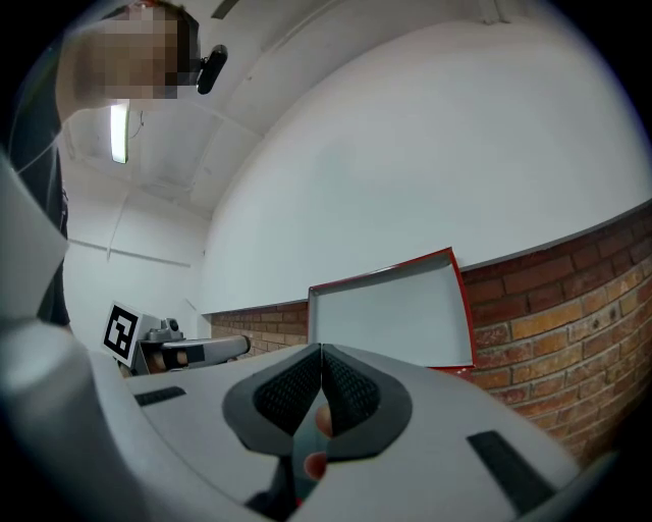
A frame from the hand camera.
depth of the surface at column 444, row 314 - 22 cm
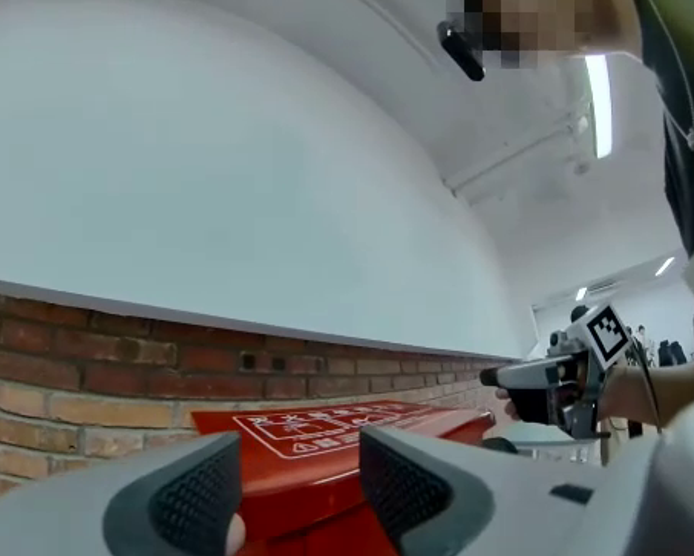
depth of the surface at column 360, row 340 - 54 cm
